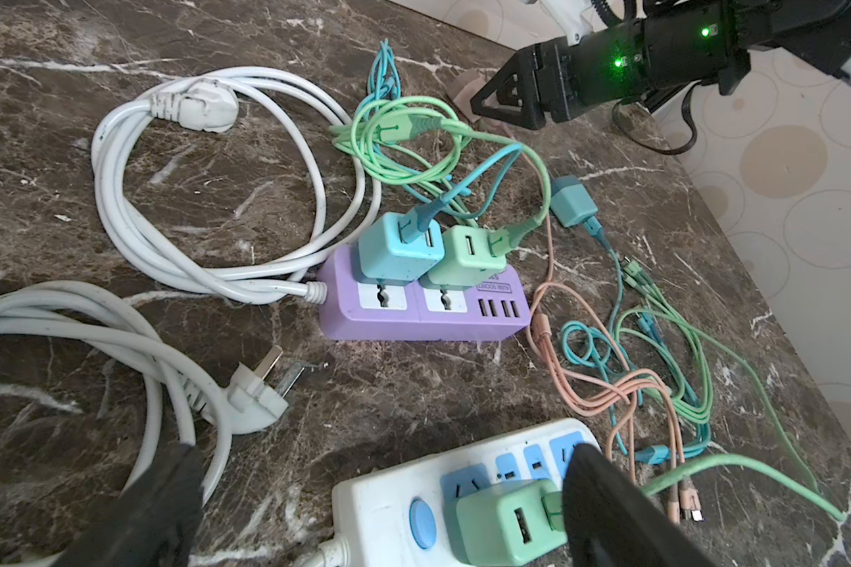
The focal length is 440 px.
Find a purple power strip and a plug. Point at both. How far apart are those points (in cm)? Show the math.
Purple power strip: at (366, 311), depth ≈ 26.8 cm
Plug: at (396, 259), depth ≈ 24.8 cm
Gap in the image plane ≈ 3.6 cm
Depth gap = 26.8 - 24.8 = 2.0 cm
Straight-line distance = √(gap in the image plane² + depth gap²) = √(3.6² + 2.0²) = 4.1 cm
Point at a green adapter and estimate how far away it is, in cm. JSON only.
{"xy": [506, 530], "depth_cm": 19.6}
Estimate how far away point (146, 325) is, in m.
0.214
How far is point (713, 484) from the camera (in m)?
0.383
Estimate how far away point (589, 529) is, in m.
0.083
